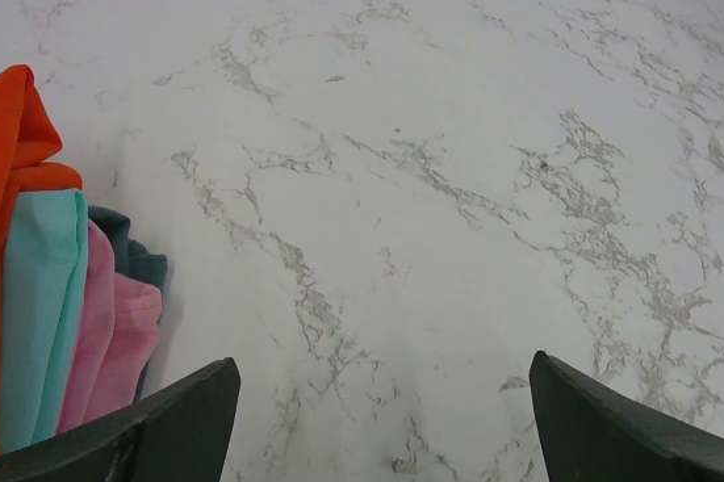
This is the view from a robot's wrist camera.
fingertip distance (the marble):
0.160 metres
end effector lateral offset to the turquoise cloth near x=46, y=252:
0.117 metres left
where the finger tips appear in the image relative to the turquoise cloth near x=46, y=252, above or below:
below
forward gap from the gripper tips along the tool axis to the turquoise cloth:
0.047 metres
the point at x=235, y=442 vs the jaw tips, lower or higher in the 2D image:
lower
